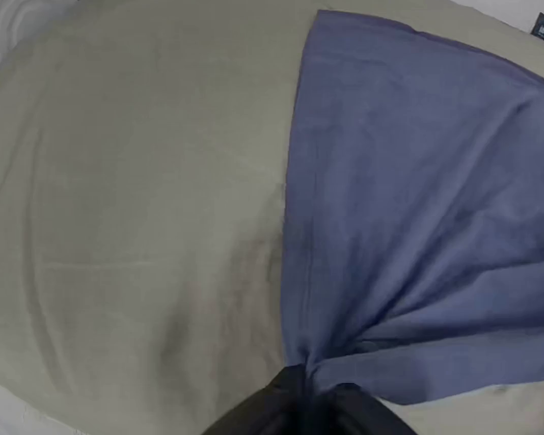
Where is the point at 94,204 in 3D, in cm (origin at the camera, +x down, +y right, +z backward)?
(-1.2, -12.4, -18.0)

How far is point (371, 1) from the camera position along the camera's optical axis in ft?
1.50

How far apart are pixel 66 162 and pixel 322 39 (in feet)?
0.95

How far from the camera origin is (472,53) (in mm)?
299

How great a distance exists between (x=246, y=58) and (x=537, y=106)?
1.231ft

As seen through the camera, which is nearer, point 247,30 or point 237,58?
point 237,58

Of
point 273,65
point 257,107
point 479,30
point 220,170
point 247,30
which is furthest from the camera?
point 479,30

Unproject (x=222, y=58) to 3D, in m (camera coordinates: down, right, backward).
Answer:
(-0.165, -0.056, -0.274)

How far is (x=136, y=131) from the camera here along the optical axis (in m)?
0.22

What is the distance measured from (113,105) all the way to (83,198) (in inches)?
4.37

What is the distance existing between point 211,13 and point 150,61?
0.17m

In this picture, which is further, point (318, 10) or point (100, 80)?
point (318, 10)

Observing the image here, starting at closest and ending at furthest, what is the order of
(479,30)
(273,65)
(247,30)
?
(273,65), (247,30), (479,30)

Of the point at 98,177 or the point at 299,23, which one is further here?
the point at 299,23

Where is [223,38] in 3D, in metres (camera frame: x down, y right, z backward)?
(-0.214, -0.064, -0.307)

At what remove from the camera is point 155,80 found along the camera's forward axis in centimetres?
25.9

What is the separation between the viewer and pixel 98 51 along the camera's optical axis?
333 millimetres

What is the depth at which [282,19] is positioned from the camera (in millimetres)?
346

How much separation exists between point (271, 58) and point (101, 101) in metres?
0.18

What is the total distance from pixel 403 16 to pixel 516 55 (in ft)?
0.89

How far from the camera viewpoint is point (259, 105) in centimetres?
22.4

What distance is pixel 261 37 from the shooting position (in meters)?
0.30

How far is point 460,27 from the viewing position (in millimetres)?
432
